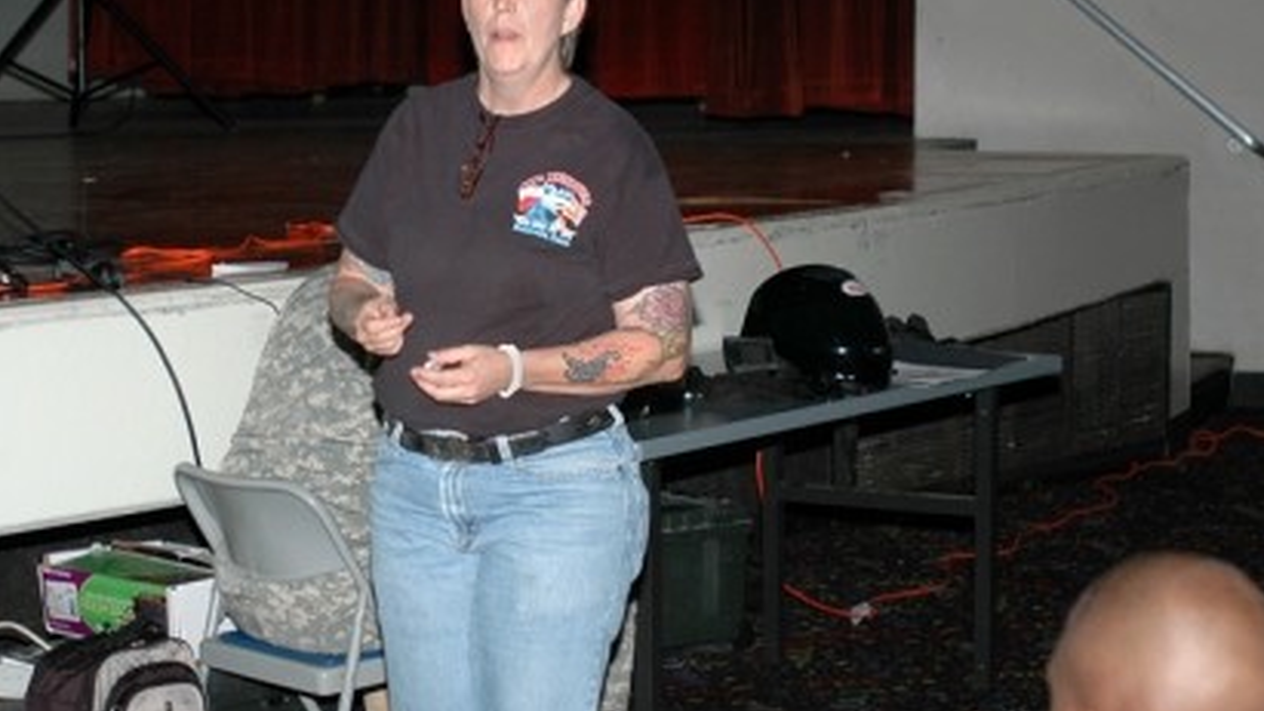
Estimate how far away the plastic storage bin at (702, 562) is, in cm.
558.6
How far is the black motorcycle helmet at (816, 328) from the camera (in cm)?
515.0
